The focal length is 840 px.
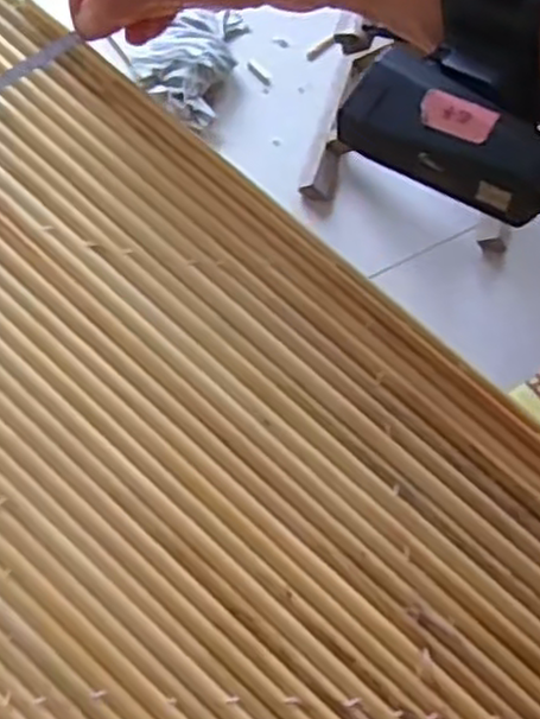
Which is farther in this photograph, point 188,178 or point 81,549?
point 188,178

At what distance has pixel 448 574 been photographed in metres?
0.334

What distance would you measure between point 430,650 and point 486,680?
22mm

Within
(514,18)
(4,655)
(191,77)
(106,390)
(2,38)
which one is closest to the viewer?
(514,18)

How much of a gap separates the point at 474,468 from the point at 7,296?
0.633 feet

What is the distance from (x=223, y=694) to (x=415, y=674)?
69mm

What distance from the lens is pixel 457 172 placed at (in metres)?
0.275

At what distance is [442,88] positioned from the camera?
10.71 inches

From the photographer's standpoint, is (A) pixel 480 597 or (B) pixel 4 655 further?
(A) pixel 480 597

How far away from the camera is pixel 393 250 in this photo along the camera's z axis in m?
0.965

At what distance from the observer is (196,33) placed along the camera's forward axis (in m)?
0.962

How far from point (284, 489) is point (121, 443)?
6.4cm

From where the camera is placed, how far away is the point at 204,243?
0.348 meters

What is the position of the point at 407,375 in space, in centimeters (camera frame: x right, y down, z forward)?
(5.4, 0.5, 35.0)

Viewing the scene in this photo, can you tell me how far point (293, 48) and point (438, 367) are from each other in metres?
0.738

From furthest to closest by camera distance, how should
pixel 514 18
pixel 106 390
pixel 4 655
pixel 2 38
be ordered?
pixel 2 38
pixel 106 390
pixel 4 655
pixel 514 18

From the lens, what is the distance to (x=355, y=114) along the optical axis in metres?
0.282

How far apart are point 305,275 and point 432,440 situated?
3.21 inches

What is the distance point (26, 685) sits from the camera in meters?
0.290

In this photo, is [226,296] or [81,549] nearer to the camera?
[81,549]

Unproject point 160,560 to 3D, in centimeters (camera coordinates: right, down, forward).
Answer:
(-4.0, 7.1, 31.3)

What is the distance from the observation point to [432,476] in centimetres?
34.2

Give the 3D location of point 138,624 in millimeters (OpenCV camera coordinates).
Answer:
(-47, 92, 306)
